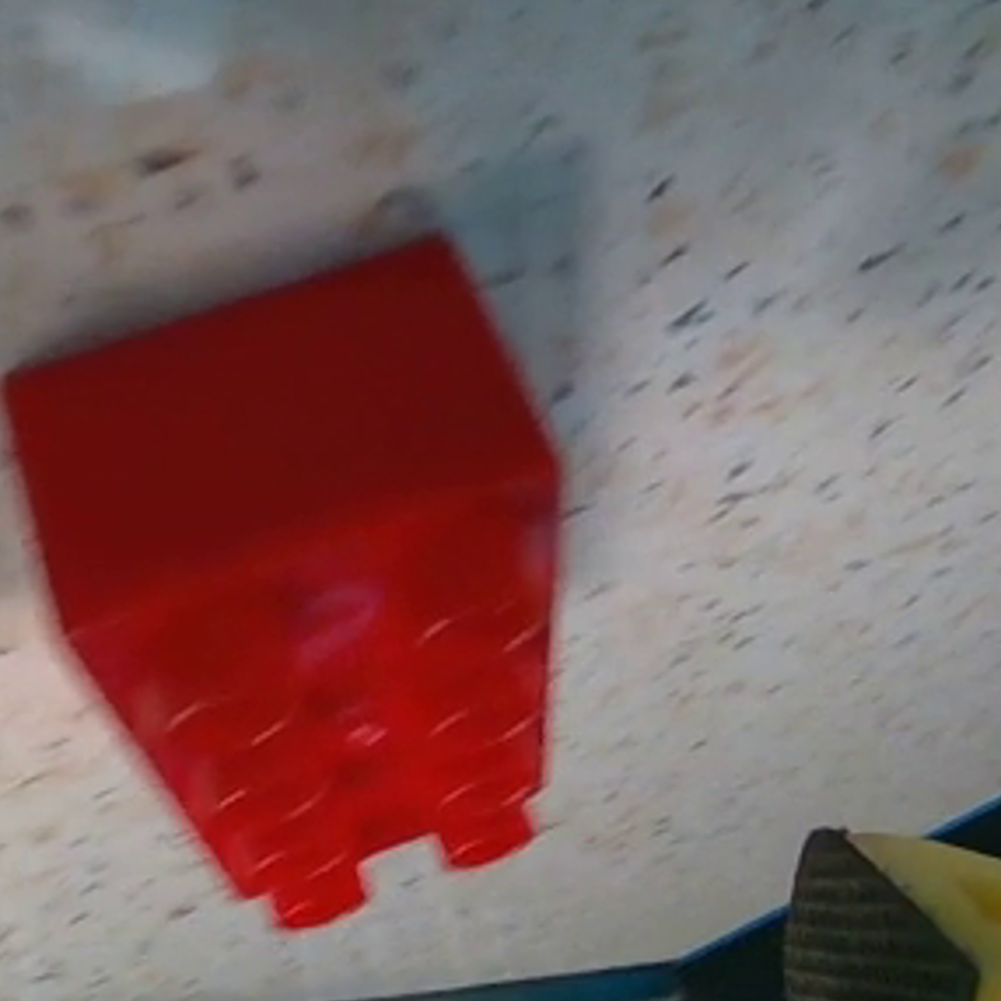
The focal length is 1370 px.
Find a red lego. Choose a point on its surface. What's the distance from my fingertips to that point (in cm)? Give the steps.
Where the fingertips would meet: at (347, 894), depth ≈ 9.3 cm
Red lego: at (295, 491), depth ≈ 8.2 cm
Forward = object depth - fingertip depth = 8.2 - 9.3 = -1.1 cm
Right of the fingertips ≈ -0.3 cm
Down from the fingertips ≈ -2.8 cm
Total distance = sqrt(forward^2 + right^2 + down^2) = sqrt((-1.1)^2 + (-0.3)^2 + (-2.8)^2) = 3.0 cm
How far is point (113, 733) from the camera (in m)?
0.136
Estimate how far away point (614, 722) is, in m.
0.185
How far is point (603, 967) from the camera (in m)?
0.346
